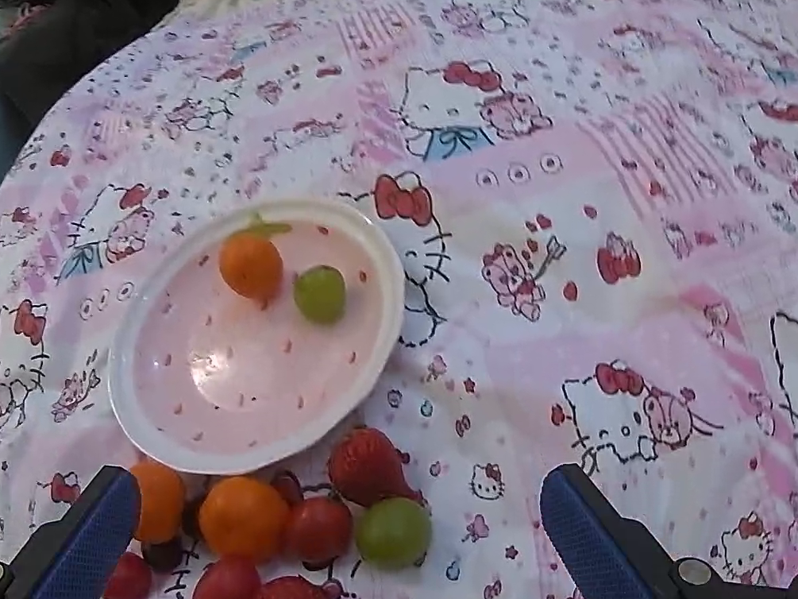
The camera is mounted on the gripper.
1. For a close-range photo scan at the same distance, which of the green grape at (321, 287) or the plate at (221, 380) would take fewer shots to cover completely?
The green grape
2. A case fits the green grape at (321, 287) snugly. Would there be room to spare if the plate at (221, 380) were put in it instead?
No
